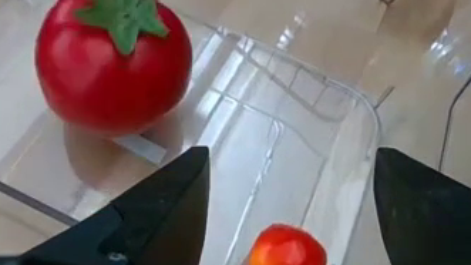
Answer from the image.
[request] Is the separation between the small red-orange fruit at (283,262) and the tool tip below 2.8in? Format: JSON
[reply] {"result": false}
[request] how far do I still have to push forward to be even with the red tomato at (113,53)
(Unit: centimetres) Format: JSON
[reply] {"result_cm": 8}
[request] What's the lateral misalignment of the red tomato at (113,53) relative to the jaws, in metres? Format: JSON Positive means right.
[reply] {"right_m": -0.07}
